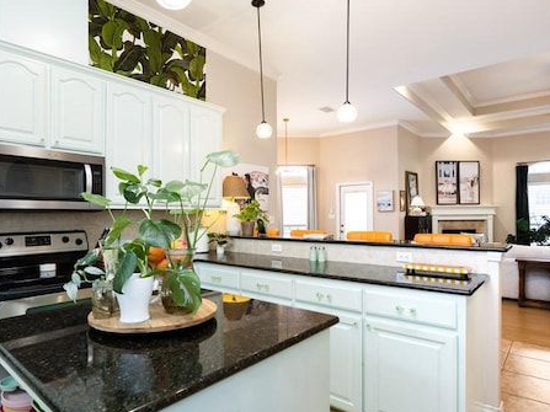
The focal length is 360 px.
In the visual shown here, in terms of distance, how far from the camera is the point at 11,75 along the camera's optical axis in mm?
2178

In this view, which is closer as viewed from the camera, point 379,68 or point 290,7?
point 290,7

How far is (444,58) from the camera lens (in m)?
4.57

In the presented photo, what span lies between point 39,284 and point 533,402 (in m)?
3.44

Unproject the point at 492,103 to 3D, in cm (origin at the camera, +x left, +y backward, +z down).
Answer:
(-417, -722, -197)

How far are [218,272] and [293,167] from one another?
18.7 feet

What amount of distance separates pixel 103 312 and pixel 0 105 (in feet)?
5.81

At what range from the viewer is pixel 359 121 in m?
7.47

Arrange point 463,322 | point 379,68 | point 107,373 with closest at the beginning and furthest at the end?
point 107,373 < point 463,322 < point 379,68

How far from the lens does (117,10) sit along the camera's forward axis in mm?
3085

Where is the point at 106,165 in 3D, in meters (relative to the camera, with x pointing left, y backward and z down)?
(1.31, -2.69, -0.31)

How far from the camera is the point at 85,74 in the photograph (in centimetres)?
258

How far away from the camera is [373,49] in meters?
4.29

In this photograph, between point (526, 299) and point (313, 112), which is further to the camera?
point (313, 112)

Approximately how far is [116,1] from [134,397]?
3370 mm

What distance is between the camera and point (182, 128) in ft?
10.7

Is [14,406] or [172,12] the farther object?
[172,12]

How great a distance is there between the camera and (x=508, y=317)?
4554 millimetres

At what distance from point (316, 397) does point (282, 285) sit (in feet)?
4.32

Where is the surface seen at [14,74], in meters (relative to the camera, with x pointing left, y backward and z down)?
(1.68, -2.19, -0.84)

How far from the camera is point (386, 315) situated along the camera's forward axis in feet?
7.06

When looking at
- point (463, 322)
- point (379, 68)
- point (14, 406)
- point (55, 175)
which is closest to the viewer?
point (14, 406)

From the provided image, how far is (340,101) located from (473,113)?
3.06m
